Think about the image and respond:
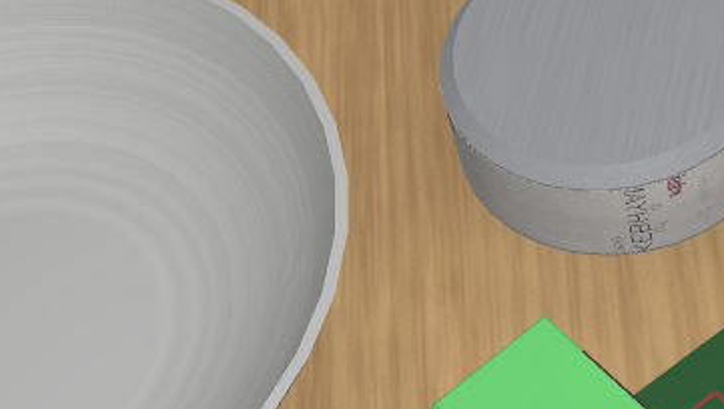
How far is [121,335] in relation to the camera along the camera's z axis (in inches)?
19.53

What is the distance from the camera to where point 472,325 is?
480 mm

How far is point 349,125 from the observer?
1.730ft

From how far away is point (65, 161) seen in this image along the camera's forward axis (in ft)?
1.747

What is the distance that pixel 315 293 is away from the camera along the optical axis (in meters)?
0.456
